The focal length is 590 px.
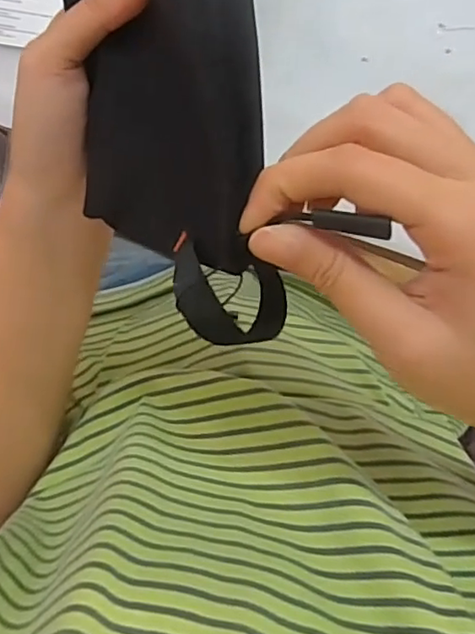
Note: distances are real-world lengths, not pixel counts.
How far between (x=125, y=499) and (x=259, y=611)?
65 millimetres

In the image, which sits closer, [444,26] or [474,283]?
[474,283]

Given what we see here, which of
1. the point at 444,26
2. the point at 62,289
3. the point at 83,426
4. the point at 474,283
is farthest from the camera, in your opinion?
the point at 444,26

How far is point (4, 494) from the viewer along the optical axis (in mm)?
312

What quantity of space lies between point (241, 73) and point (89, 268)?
0.425ft

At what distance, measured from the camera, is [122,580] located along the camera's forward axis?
0.227m

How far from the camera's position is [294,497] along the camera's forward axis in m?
0.272

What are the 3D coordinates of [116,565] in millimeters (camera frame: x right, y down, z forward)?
(-44, 85, 232)

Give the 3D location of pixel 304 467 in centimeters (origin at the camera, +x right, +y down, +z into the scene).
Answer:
(2.8, 6.2, 27.9)

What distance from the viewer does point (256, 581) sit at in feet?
0.795

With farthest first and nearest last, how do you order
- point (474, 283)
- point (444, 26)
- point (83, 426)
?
point (444, 26)
point (83, 426)
point (474, 283)

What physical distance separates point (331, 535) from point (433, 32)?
0.310m

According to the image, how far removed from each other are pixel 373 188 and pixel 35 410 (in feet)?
0.702

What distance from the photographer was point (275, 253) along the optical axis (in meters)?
0.188

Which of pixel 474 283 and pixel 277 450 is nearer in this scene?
pixel 474 283

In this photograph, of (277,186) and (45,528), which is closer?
(277,186)

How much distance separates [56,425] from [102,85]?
7.38 inches

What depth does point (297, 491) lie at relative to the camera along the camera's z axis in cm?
27.3

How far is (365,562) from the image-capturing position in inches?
9.98

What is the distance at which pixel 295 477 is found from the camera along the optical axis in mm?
277

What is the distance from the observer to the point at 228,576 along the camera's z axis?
241 mm

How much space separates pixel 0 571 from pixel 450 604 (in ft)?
0.550

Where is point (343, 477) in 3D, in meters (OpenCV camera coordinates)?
(0.044, 0.064, 0.273)
